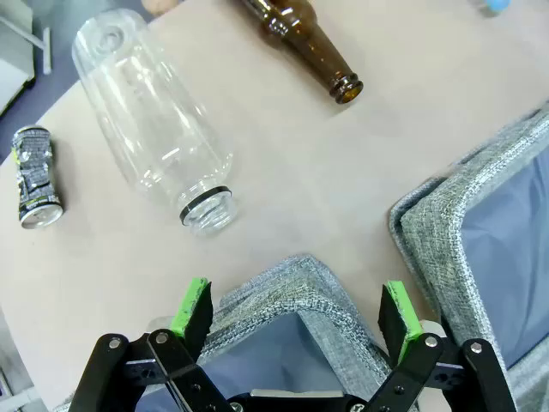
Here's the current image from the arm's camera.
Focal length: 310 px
range to point <246, 279>: 247 millimeters.
point <246, 279>–point <330, 221> distance: 82 millimeters.
distance from camera to point <426, 99>: 239 millimeters.
camera depth of point <330, 221>: 242 millimeters.
depth at point <114, 363>: 82 millimeters.
